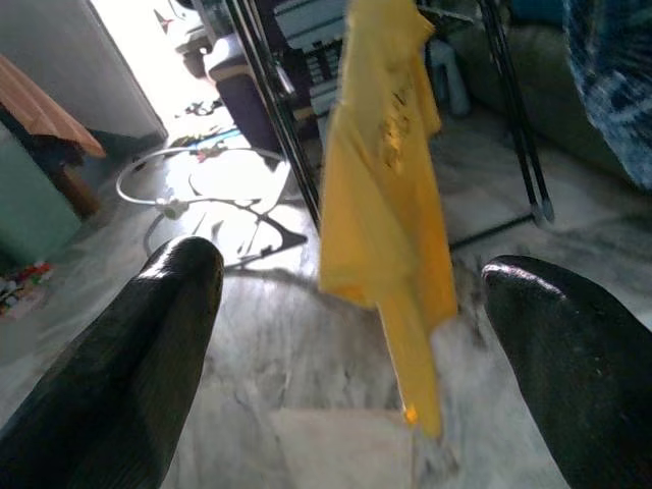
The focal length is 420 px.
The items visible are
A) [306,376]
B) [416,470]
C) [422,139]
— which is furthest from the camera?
[306,376]

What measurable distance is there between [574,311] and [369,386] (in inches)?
36.62

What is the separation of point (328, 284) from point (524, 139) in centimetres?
88.9

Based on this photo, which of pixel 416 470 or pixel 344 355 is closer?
pixel 416 470

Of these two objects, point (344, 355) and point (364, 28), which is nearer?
point (364, 28)

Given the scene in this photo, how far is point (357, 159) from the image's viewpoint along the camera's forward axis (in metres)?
0.39

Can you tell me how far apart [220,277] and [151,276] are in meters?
0.03

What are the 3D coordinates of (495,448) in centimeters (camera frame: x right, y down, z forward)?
(30.9, 38.8, 77.4)

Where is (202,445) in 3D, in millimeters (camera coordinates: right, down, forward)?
(-296, 470, 951)

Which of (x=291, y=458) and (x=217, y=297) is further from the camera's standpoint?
(x=291, y=458)

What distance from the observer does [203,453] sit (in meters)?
0.94

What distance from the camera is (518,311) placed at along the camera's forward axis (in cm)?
8.6

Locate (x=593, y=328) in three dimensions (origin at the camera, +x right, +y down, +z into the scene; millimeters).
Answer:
(42, 14, 66)

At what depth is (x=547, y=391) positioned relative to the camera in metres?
0.08

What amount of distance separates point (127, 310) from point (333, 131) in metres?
0.35

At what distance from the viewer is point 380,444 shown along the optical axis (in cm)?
84.1

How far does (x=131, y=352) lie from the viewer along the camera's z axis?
0.200 feet

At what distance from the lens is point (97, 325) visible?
0.214 ft

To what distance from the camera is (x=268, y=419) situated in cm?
95.3

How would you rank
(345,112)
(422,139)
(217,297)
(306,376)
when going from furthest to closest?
(306,376), (422,139), (345,112), (217,297)

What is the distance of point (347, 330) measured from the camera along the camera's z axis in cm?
107.8

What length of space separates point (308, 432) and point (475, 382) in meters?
0.38
